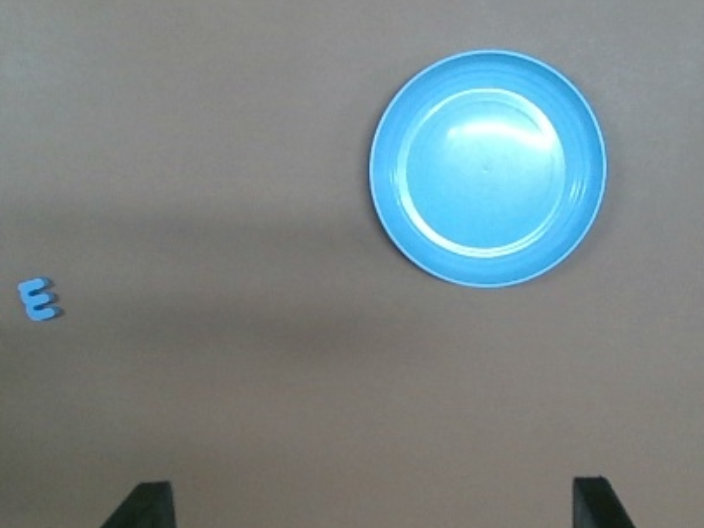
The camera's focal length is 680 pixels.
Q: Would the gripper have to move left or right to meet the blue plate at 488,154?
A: Right
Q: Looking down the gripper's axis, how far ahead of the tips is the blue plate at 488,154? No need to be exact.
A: 43 centimeters
